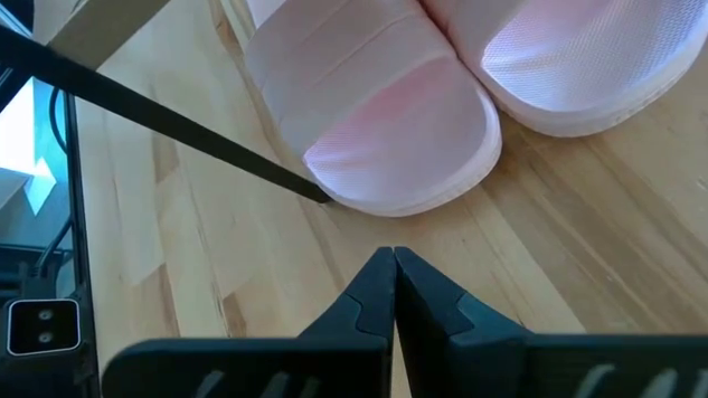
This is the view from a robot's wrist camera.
Estimate the distance from the camera to the spot at pixel column 451, row 224. Use cm. 18.0 cm
Estimate the distance from the camera to the spot at pixel column 631, row 20. Use cm. 13.6 cm
Estimate the distance from the camera to the spot at pixel column 317, row 235. Use cm. 21.7 cm
Estimate the distance from the camera to the spot at pixel column 516, row 164. Use cm. 17.3 cm
